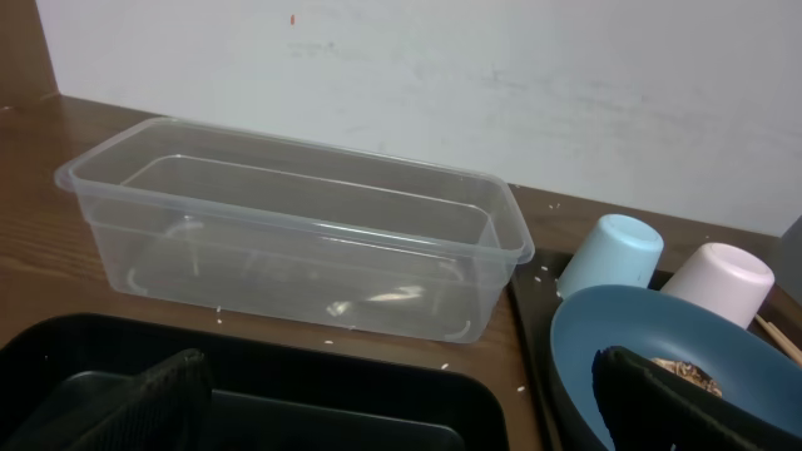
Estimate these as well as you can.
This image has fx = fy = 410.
Prompt: What's the horizontal offset of the bowl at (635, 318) from the tool tip in this view?
Response: 19.5 cm right

Prompt: What is the depth value of the bowl?
Response: 34.0 cm

